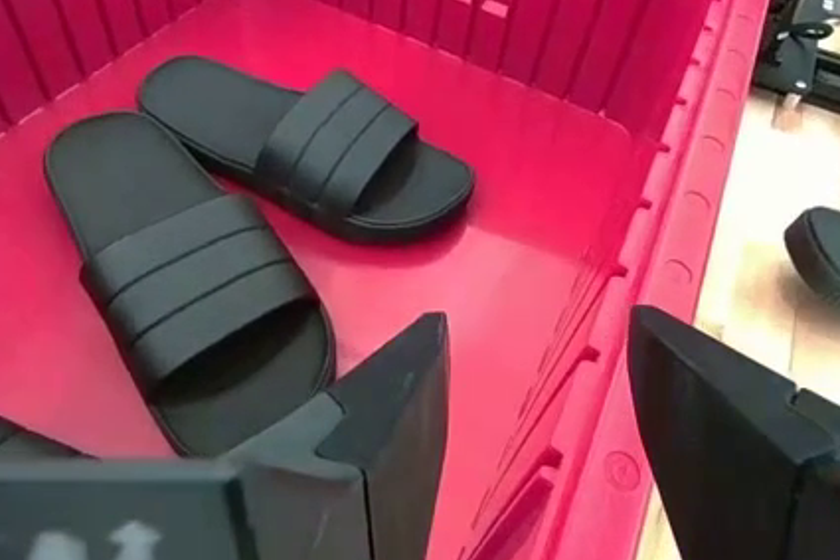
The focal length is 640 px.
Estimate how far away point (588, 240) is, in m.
0.45
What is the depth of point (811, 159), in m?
0.55
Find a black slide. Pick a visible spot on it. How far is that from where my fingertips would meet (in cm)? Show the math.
Where the fingertips would meet: pixel (545, 339), depth ≈ 11.0 cm
Black slide: pixel (321, 145), depth ≈ 39.8 cm
Ahead = object depth − fingertip depth = 39.8 − 11.0 = 28.8 cm
Right of the fingertips ≈ -11.3 cm
Down from the fingertips ≈ -7.0 cm
Straight-line distance = √(ahead² + right² + down²) = √(28.8² + (-11.3)² + (-7.0)²) = 31.7 cm
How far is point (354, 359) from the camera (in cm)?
36.7
